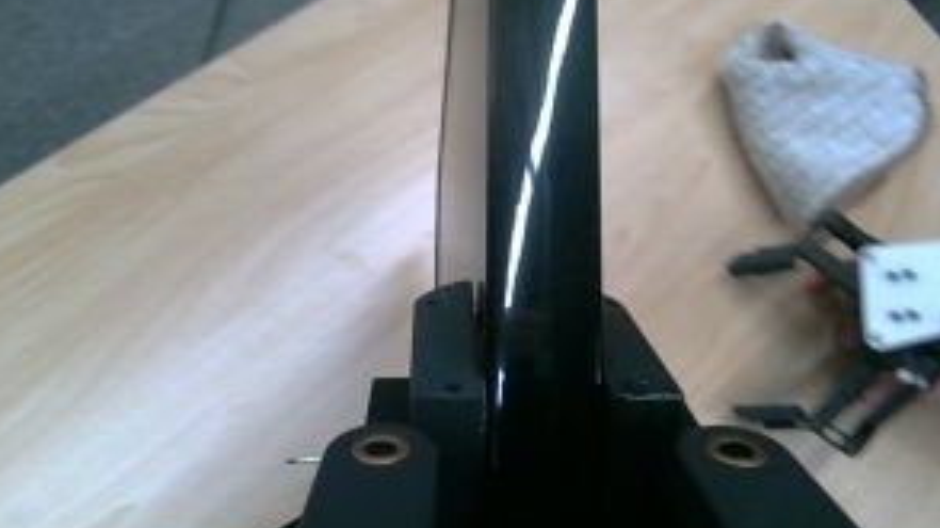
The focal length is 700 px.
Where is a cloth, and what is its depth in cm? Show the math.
Location: (826, 104)
Endpoints: (777, 24), (874, 182)
Apparent span = √((874 − 777)² + (182 − 24)²) = 185 px
Actual span ≈ 12.8 cm
Depth = focal length × actual span ÷ apparent span = 700 × 12.8 ÷ 185 = 48.4 cm
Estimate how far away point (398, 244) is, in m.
0.434
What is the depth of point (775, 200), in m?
0.474
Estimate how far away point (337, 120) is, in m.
0.445
